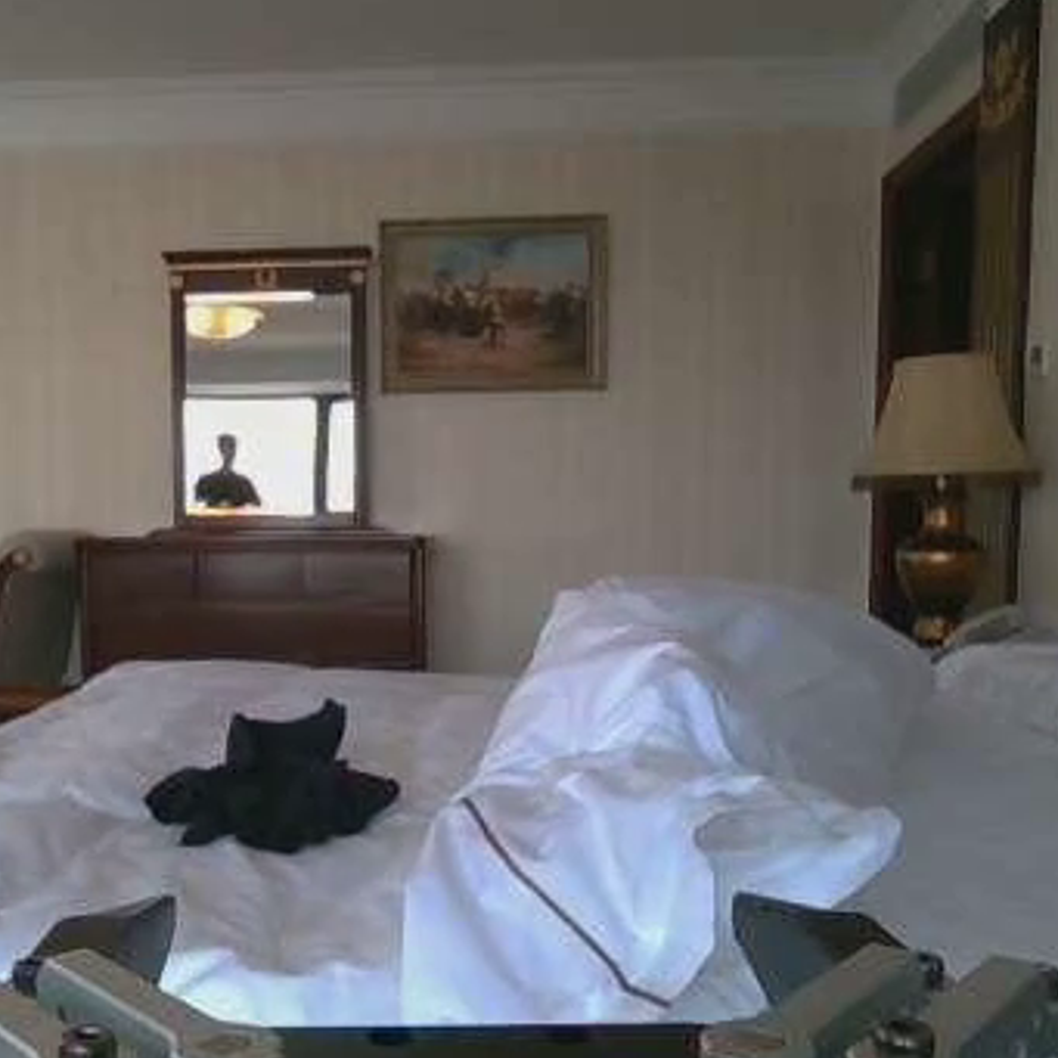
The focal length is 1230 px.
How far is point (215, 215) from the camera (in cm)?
434.0
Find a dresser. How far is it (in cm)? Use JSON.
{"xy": [169, 594], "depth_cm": 399.1}
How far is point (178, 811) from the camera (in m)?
1.246
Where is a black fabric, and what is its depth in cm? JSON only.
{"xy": [283, 792], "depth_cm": 121.9}
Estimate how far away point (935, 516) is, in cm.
302.2
